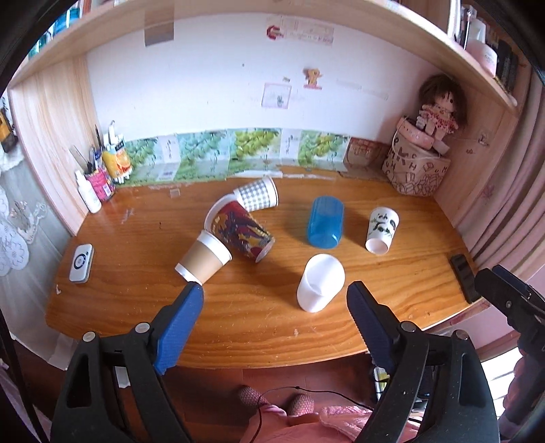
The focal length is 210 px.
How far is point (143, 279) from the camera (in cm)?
33.3
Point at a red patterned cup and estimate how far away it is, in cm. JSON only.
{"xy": [240, 231], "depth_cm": 35.0}
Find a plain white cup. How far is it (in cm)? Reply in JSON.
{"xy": [320, 288], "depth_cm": 26.9}
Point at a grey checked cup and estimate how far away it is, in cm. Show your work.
Pixel: (259, 195)
Edge pixels: (251, 182), (262, 209)
Size in the image = √((262 − 251)² + (209 − 182)²) = 29 px
Actual size ≈ 6.1 cm
Distance from the camera = focal length × actual size / size in the image = 210 × 6.1 / 29 = 44.2 cm
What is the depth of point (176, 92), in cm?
42.2
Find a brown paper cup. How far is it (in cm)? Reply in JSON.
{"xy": [204, 258], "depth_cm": 31.6}
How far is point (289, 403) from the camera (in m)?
0.71
